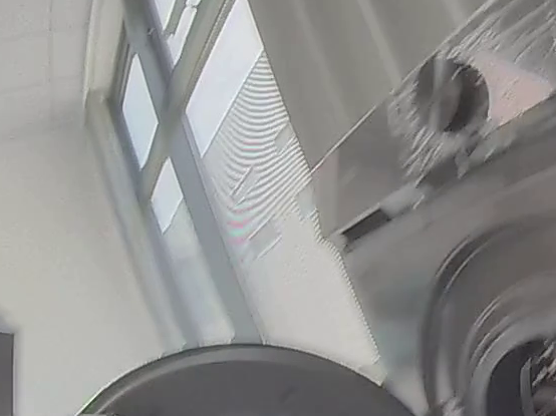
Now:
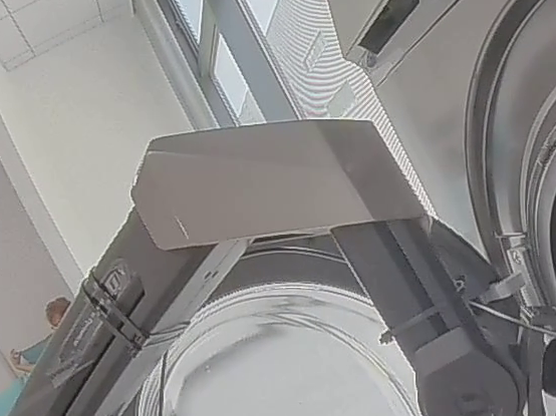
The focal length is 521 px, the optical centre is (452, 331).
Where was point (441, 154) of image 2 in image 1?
[398, 331]
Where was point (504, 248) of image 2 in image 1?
[442, 411]
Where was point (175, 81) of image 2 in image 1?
[113, 198]
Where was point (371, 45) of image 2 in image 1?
[349, 237]
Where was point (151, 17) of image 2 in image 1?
[101, 132]
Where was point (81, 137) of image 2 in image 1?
[13, 238]
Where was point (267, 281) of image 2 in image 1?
out of view
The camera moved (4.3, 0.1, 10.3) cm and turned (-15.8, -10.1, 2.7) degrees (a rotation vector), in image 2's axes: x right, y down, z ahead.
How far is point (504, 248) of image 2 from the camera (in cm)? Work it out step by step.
In image 1: (442, 411)
Lens distortion: small
Without the rotation = (442, 411) rotated by (15.8, 10.1, -2.7) degrees = (535, 264)
Shift in x = 535 - 504 = 31 px
Pixels from centre = 535 - 452 = 83 px
Depth = (focal length × move right - pixels from centre × move ahead) / shift = (521 × 4.3 - 83 × 10.3) / 31 = (2240.3 - 854.9) / 31 = 1385.4 / 31 = 44.7 cm
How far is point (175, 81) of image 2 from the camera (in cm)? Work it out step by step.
In image 1: (113, 198)
Lens distortion: too large to triangulate
Depth ≈ 339.3 cm
